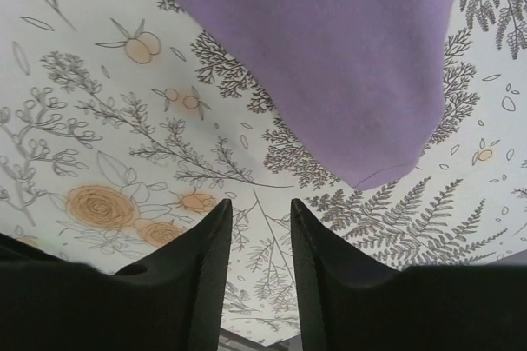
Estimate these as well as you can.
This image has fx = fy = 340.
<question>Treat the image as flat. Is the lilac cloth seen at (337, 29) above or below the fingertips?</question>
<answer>In the image, the lilac cloth seen at (337, 29) is above the fingertips.</answer>
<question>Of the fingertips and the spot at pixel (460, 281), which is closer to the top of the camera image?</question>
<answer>The fingertips are nearer the top of the camera image than the spot at pixel (460, 281).</answer>
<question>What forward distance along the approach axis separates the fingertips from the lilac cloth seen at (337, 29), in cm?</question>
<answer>4.6 cm from the fingertips.</answer>
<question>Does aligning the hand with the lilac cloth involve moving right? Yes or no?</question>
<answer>Yes.</answer>
